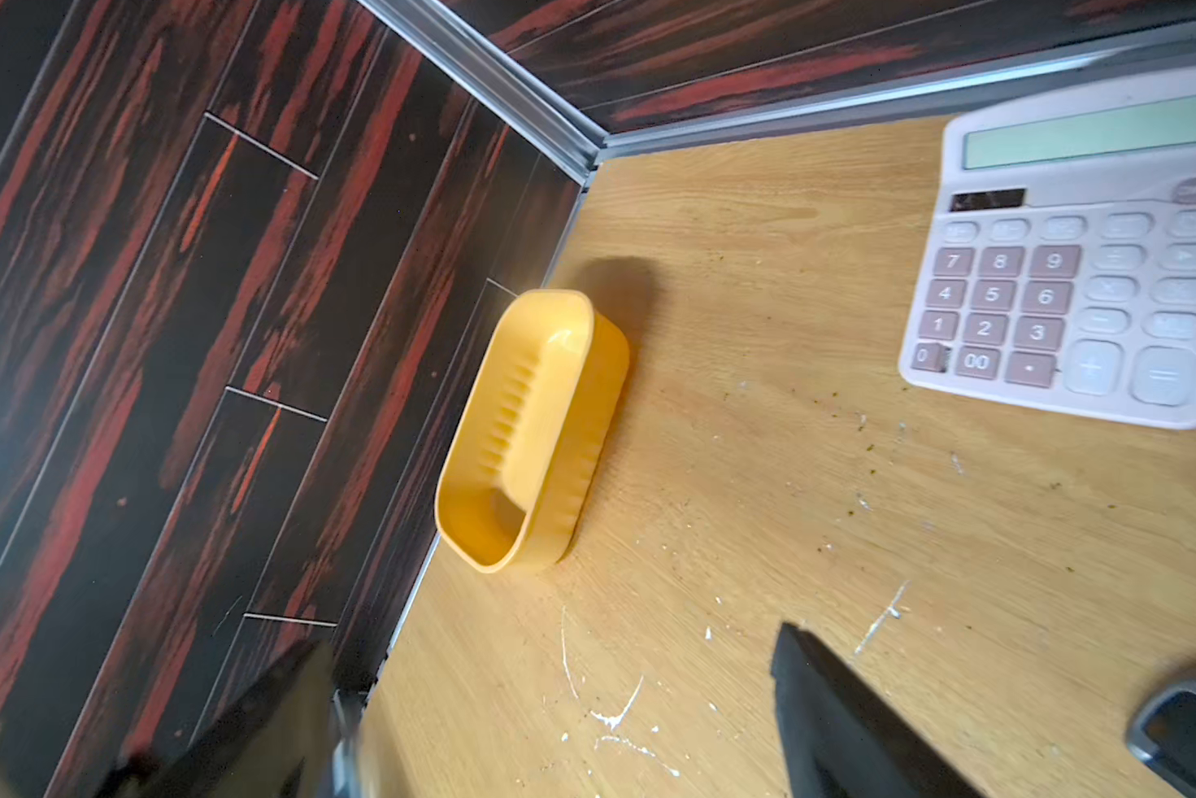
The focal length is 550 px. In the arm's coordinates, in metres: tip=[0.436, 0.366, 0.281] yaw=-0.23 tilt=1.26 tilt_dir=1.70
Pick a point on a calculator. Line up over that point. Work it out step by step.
Calculator: at (1090, 243)
Spot straight below the gripper: (995, 743)
Gap right in the picture ≈ 0.122 m
Gap up in the picture ≈ 0.182 m
Picture right, in the arm's axes = (cos(yaw), sin(yaw)) = (cos(-0.23), sin(-0.23)) = (0.974, -0.228)
Picture up, in the arm's axes = (-sin(yaw), cos(yaw)) = (0.228, 0.974)
Move = gap right · picture right + gap up · picture up = 0.122 · (0.974, -0.228) + 0.182 · (0.228, 0.974) = (0.160, 0.149) m
Goal = tip + move = (0.436, 0.366) + (0.160, 0.149) = (0.596, 0.515) m
Distance to move = √(0.160² + 0.149²) = 0.219 m
Lined up to begin with (within 0.02 m)? 0.219 ≥ 0.02, so no
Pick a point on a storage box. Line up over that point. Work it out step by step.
Storage box: at (474, 538)
Spot straight below the gripper: (995, 743)
Gap right in the picture ≈ -0.343 m
Gap up in the picture ≈ 0.160 m
Picture right, in the arm's axes = (cos(yaw), sin(yaw)) = (cos(-0.23), sin(-0.23)) = (0.974, -0.228)
Picture up, in the arm's axes = (-sin(yaw), cos(yaw)) = (0.228, 0.974)
Move = gap right · picture right + gap up · picture up = -0.343 · (0.974, -0.228) + 0.160 · (0.228, 0.974) = (-0.298, 0.234) m
Goal = tip + move = (0.436, 0.366) + (-0.298, 0.234) = (0.138, 0.600) m
Distance to move = √((-0.298)² + 0.234²) = 0.379 m
Lined up to begin with (within 0.02 m)? 0.379 ≥ 0.02, so no
